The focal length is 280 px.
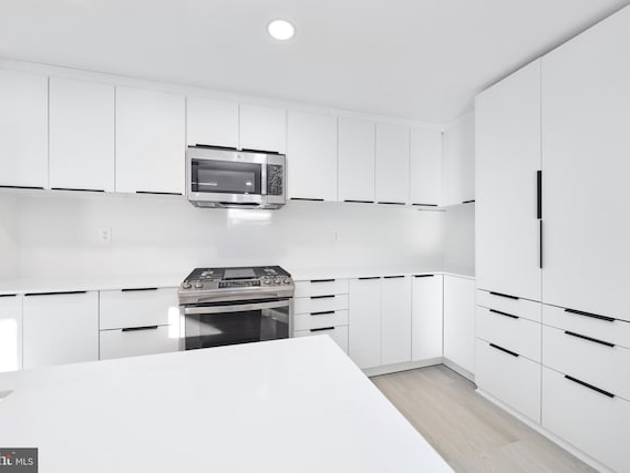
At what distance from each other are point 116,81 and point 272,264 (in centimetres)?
189

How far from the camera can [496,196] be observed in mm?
2052

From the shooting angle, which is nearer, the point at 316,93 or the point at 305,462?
the point at 305,462

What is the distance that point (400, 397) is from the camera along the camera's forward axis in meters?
2.22

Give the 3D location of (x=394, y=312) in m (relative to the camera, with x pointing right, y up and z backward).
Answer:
(0.72, -0.69, -2.57)

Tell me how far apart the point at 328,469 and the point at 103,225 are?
2654mm

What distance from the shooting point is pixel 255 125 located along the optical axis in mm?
2390

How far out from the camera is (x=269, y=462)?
0.47 m

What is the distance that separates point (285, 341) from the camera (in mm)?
954

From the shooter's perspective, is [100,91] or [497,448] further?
[100,91]

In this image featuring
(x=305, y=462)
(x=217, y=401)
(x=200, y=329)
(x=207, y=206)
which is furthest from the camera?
(x=207, y=206)

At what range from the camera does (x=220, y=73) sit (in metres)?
2.07

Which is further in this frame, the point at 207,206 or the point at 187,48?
the point at 207,206

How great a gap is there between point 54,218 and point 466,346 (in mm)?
3554

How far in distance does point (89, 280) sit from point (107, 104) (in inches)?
51.9

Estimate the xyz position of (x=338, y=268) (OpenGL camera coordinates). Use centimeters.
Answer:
(24, -33, -293)

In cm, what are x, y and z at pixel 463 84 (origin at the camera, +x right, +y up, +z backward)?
(114, 116, -217)

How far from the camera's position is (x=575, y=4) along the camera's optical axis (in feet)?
4.64

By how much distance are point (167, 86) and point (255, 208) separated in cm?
117

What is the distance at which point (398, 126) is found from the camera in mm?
2809

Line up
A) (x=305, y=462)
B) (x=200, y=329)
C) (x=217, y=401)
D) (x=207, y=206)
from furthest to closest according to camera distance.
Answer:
(x=207, y=206) > (x=200, y=329) > (x=217, y=401) > (x=305, y=462)

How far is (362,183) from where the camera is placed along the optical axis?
8.88 feet

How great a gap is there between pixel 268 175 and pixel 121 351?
1635 millimetres
